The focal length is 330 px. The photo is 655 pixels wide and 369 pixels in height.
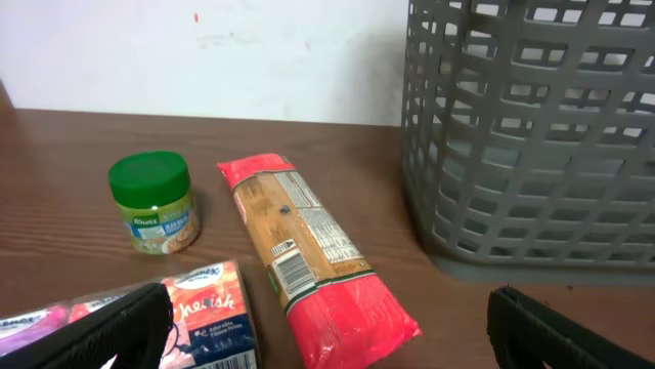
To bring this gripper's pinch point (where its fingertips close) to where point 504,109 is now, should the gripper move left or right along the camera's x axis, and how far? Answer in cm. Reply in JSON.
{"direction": "right", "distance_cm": 11.3}

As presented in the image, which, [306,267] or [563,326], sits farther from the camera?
[306,267]

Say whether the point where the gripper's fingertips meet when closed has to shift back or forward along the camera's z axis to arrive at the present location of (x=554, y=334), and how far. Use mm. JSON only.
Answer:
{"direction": "back", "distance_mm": 29}

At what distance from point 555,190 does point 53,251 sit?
446 millimetres

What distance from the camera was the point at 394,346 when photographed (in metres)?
0.244

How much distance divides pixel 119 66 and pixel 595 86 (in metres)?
0.654

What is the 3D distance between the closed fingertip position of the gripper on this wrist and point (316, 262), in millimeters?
192

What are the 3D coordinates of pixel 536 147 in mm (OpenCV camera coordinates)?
(139, -26, 221)

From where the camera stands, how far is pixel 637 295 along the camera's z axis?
1.016 ft

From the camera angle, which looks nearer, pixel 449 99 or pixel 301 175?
pixel 449 99

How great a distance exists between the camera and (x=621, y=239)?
27.3cm

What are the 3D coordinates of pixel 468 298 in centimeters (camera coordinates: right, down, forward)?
(12.5, 10.3, 29.9)

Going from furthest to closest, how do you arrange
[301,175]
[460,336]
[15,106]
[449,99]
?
[15,106], [301,175], [460,336], [449,99]

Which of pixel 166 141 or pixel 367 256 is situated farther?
pixel 166 141

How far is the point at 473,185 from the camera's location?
10.11 inches

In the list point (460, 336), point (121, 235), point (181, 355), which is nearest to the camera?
point (181, 355)

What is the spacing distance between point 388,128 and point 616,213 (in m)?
0.386

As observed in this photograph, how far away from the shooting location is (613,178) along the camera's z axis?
230 mm

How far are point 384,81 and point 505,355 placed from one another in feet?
1.783

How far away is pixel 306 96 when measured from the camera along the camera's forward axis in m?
0.594

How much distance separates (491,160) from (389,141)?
0.319m

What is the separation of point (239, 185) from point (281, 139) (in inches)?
7.15

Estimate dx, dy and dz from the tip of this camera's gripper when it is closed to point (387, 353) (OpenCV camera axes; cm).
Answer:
(4.3, 9.0, 14.9)

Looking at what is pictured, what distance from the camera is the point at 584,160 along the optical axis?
22.3 cm

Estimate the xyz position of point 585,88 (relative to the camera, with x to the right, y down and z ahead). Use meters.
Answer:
(0.152, -0.057, 0.195)

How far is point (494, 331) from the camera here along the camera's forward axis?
0.091 m

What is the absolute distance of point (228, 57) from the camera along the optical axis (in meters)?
0.558
